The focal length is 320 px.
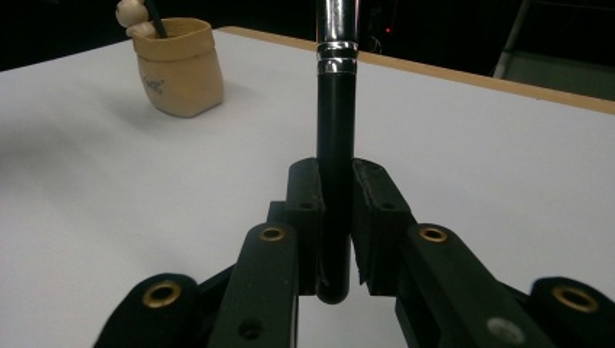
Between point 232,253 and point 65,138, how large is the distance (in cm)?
22.5

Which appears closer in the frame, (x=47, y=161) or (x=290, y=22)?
(x=47, y=161)

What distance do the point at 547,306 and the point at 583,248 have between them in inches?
7.02

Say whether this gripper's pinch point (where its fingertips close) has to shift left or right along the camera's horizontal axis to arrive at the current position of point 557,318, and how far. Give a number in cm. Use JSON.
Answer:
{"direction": "right", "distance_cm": 3.0}

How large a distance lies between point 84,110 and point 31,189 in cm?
13.3

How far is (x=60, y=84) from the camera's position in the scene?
1.299 feet

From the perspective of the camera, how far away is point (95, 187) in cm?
23.3

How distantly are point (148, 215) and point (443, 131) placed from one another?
9.82 inches

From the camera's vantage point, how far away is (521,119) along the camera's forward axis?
0.30 metres

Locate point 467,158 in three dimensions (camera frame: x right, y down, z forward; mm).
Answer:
(128, -12, 251)

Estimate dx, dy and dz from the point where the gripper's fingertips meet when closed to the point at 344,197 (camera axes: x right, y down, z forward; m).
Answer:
(0.002, 0.000, -0.024)

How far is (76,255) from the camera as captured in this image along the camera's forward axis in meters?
0.18

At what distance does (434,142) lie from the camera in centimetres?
27.0

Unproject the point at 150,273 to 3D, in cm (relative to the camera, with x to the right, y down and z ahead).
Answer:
(-8.7, 5.5, 17.4)

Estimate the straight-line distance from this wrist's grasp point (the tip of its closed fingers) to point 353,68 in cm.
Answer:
4.5

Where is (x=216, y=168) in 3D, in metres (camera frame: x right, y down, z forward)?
(-0.071, -0.004, 0.248)

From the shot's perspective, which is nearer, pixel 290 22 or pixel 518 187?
pixel 518 187

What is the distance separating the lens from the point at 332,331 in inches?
5.81

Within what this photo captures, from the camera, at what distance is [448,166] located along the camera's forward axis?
0.24m

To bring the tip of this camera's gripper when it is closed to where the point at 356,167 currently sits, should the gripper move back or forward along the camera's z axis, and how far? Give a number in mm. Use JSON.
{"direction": "back", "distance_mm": 22}

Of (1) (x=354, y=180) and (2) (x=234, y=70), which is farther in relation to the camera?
(2) (x=234, y=70)

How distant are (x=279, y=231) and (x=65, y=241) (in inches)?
7.56

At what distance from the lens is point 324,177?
0.289 ft

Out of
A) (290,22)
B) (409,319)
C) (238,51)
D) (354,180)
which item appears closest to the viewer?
(409,319)

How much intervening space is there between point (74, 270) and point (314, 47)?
1.577 ft

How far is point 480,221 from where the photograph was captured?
19.9 cm

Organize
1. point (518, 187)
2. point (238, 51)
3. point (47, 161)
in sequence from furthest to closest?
point (238, 51)
point (47, 161)
point (518, 187)
